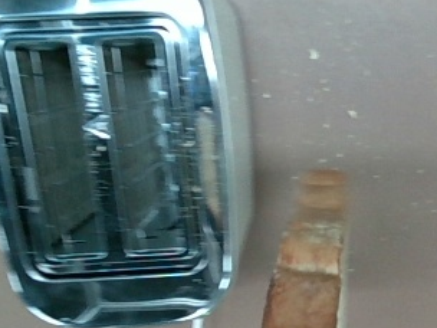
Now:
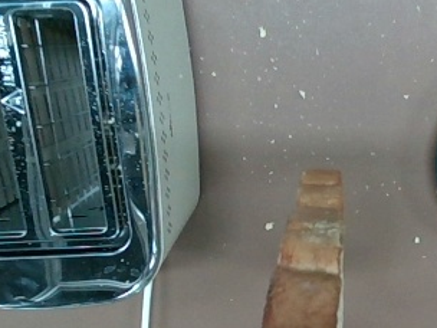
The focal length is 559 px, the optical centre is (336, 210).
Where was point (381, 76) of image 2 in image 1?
[429, 96]
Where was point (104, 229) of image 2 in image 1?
[178, 250]
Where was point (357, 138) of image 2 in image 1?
[405, 156]
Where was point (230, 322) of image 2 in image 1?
out of view
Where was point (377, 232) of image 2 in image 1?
[424, 248]
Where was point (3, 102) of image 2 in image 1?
[85, 128]
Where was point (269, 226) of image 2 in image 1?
hidden
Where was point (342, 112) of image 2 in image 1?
[391, 131]
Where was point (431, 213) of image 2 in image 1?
out of view
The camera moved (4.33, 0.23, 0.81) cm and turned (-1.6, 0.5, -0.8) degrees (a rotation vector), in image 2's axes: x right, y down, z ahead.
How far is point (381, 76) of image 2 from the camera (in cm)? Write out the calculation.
Match in image 1: (429, 96)
Lens distortion: small
Without the rotation = (429, 96) rotated by (1.6, -0.5, 0.8) degrees = (426, 81)
Disparity in x = 426 - 381 = 45 px
Pixels from centre = 426 - 336 = 90 px
Depth = (focal length × move right - pixels from centre × move ahead) / disparity = (559 × 4.33 - 90 × 0.81) / 45 = (2420.47 - 72.9) / 45 = 2347.57 / 45 = 52.2 cm
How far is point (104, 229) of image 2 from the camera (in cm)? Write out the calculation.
Match in image 1: (178, 250)
Lens distortion: small
Without the rotation = (178, 250) rotated by (1.6, -0.5, 0.8) degrees = (173, 232)
Disparity in x = 173 - 104 = 69 px
Pixels from centre = 173 - 336 = -163 px
Depth = (focal length × move right - pixels from centre × move ahead) / disparity = (559 × 4.33 - (-163) × 0.81) / 69 = (2420.47 - (-132.03)) / 69 = 2552.5 / 69 = 37.0 cm
